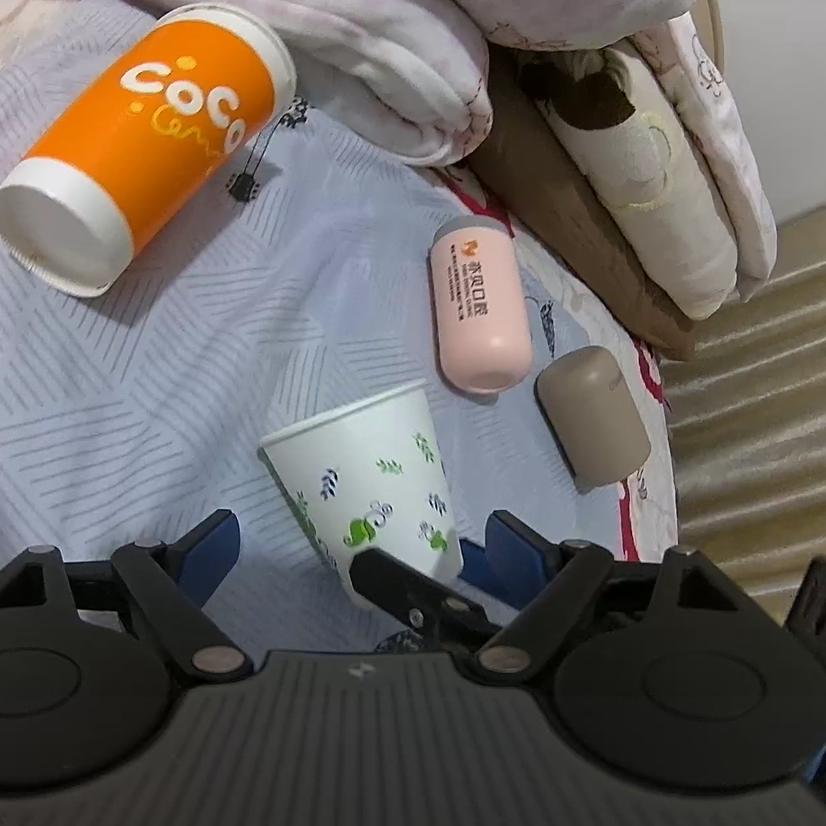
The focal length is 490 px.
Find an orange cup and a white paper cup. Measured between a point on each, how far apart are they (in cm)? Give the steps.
Orange cup: at (143, 137), depth ≈ 13.9 cm
White paper cup: at (360, 468), depth ≈ 17.6 cm
Offset across the image ≈ 13.8 cm
Depth offset = 17.6 − 13.9 = 3.7 cm
Straight-line distance = √(offset across the image² + depth offset²) = √(13.8² + 3.7²) = 14.3 cm
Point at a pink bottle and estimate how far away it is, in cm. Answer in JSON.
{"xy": [481, 311], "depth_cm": 28.3}
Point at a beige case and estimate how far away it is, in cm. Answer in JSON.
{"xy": [590, 409], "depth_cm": 35.8}
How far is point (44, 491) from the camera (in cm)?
14.2
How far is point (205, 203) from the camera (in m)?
0.227
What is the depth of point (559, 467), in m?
0.390
